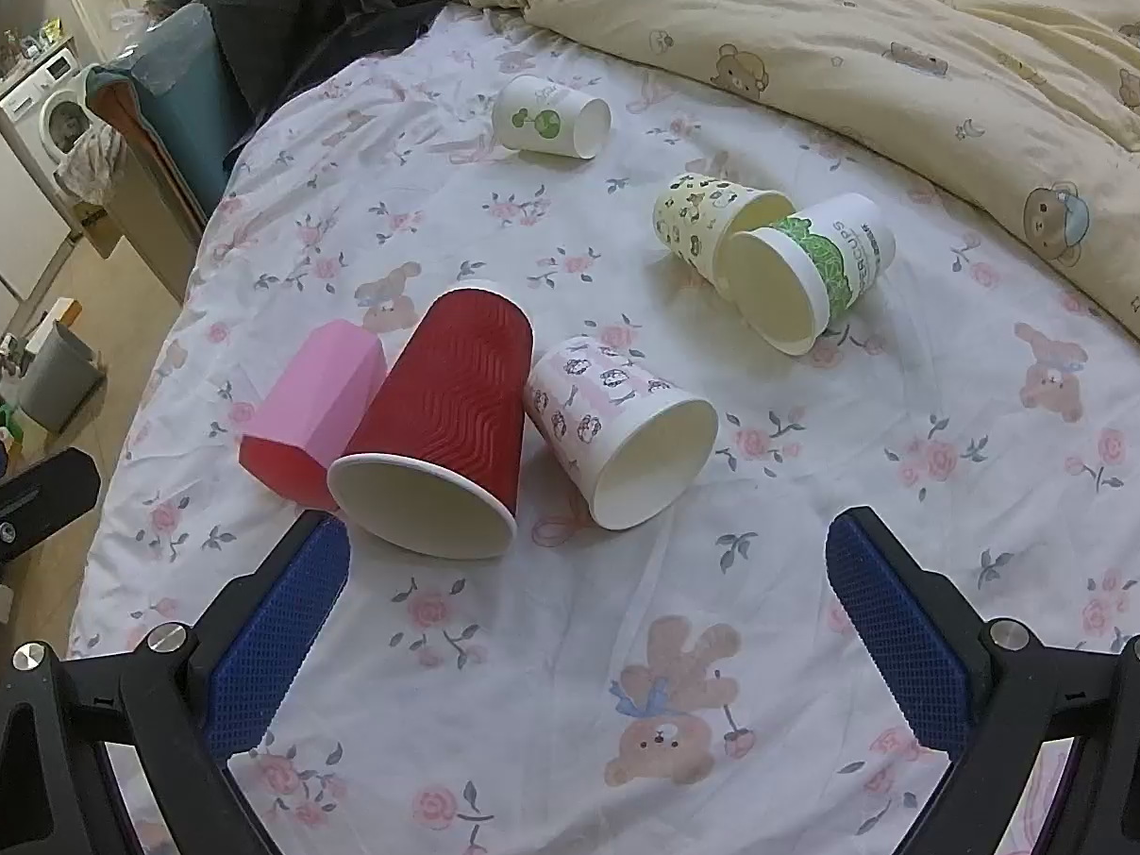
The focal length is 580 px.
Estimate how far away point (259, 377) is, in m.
0.353
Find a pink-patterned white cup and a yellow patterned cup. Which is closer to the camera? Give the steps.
Pink-patterned white cup: at (616, 425), depth ≈ 22.7 cm
Yellow patterned cup: at (701, 217), depth ≈ 31.8 cm
Comparison: 22.7 < 31.8
Closer to the camera: pink-patterned white cup
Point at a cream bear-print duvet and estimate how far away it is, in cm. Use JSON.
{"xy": [942, 33], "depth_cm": 38.7}
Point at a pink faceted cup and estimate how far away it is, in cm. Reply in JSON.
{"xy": [310, 415], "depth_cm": 26.6}
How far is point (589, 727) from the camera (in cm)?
20.2
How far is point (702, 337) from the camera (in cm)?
33.0
